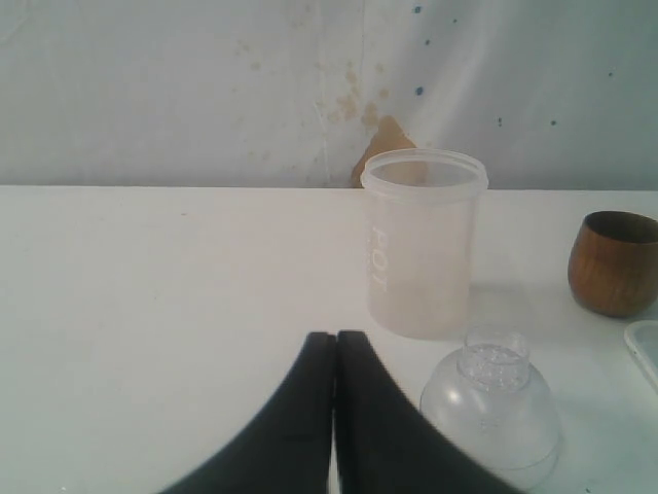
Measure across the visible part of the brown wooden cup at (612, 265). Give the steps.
Actual size ≈ 9.1 cm
Opposite edges: (612, 211), (612, 317)
Size in the image = 317 - 211 = 106 px
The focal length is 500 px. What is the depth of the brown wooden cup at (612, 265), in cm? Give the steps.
Distance = focal length · actual size / size in the image = 500 · 9.1 / 106 = 42.9 cm
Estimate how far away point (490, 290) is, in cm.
48.0
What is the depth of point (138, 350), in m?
0.412
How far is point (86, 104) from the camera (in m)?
0.702
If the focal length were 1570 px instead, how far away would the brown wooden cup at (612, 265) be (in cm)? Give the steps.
Distance = focal length · actual size / size in the image = 1570 · 9.1 / 106 = 134.8 cm
